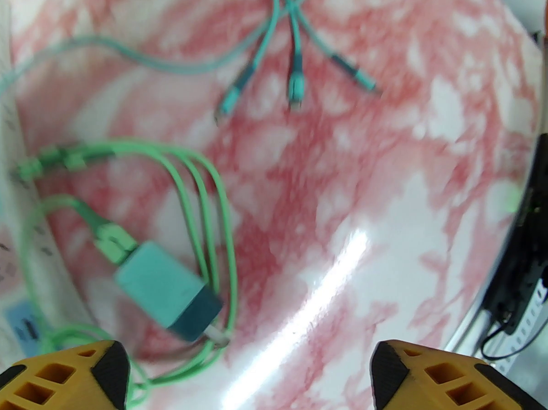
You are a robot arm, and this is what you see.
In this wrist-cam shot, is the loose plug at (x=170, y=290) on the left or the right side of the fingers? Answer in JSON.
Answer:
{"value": "left"}
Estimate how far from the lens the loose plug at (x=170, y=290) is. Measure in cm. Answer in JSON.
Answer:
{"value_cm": 13.4}
